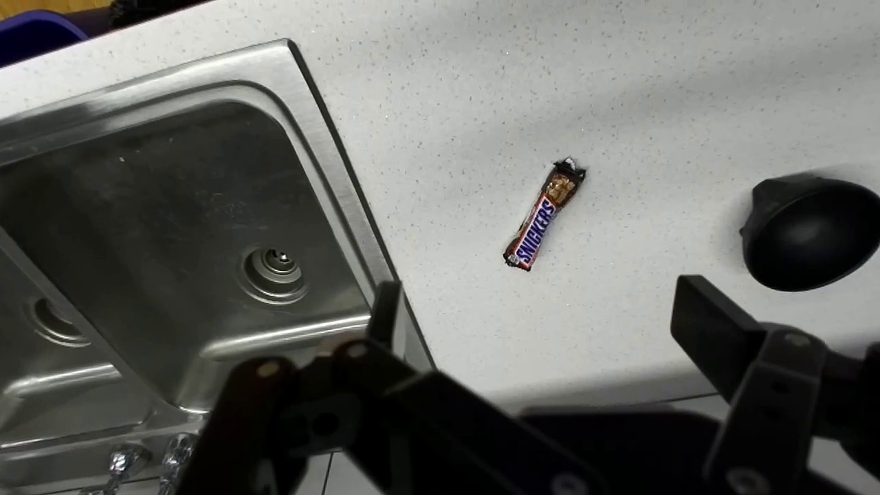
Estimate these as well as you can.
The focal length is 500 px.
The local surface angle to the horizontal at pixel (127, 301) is 83 degrees.
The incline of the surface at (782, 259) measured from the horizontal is 38 degrees.
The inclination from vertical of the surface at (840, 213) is 50 degrees.
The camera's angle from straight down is 36 degrees.
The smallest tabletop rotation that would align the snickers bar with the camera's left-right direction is 66 degrees.
